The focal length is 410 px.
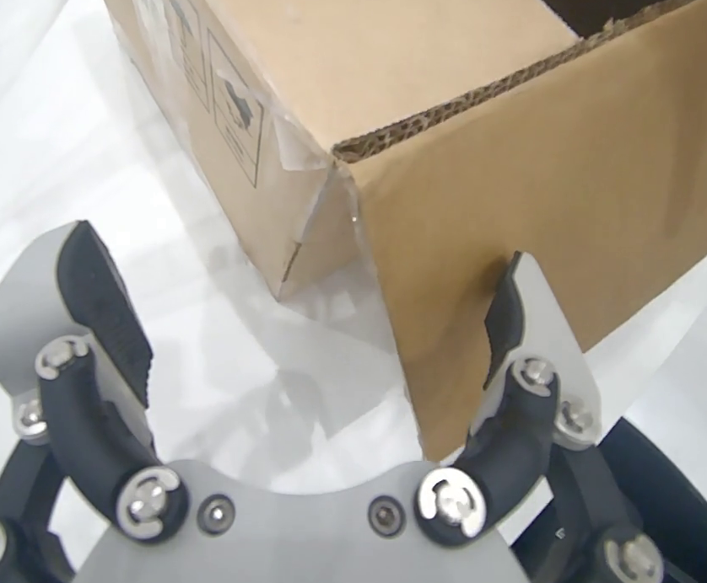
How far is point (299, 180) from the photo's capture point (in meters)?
0.110

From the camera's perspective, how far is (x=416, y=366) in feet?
0.457

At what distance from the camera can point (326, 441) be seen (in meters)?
0.237

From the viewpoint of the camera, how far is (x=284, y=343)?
0.795 feet

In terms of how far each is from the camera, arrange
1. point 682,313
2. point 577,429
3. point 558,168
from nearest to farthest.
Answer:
point 577,429 < point 558,168 < point 682,313

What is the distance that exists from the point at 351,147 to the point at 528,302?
60 mm

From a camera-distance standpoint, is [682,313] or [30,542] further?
[682,313]

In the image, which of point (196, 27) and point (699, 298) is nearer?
point (196, 27)

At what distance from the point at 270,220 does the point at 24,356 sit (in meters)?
0.096

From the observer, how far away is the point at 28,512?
70 mm

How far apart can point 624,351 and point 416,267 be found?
25.4 centimetres

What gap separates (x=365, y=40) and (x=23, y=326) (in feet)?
0.365

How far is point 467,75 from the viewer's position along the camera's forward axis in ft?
0.374

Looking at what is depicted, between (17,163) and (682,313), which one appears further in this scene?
(682,313)

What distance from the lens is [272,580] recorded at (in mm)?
55

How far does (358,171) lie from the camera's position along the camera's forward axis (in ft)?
0.293

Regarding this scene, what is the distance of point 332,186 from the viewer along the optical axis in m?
0.103

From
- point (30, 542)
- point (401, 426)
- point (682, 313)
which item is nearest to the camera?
point (30, 542)

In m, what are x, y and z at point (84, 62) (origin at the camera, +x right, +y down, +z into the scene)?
(-0.190, -0.161, 0.241)

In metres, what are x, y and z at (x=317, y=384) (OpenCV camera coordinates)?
(-0.021, 0.053, 0.242)

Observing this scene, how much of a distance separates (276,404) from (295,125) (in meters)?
0.177

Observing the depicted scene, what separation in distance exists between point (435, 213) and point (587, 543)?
7.3 cm

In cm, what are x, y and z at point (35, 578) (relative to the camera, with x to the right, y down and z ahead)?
(-5.1, 4.7, 6.2)
